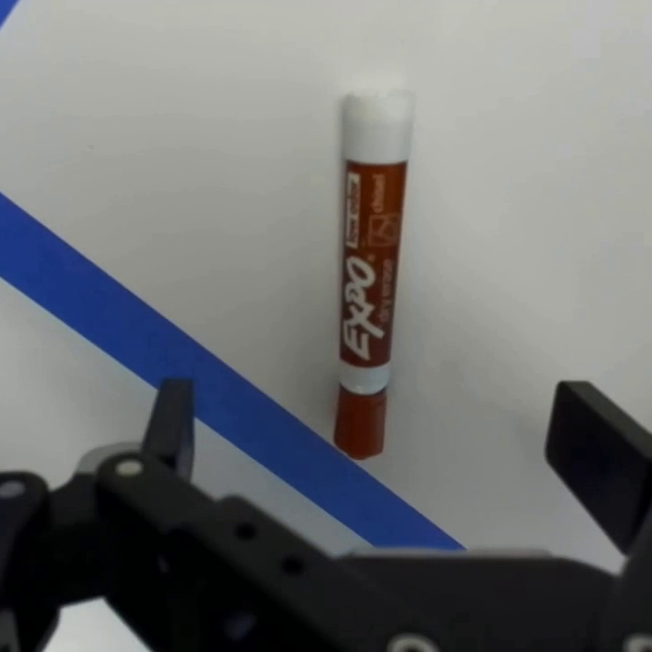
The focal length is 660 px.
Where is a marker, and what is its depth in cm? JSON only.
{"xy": [377, 114], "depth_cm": 18.3}
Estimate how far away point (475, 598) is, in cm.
8.8
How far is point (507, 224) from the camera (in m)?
0.202
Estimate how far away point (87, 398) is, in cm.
22.6
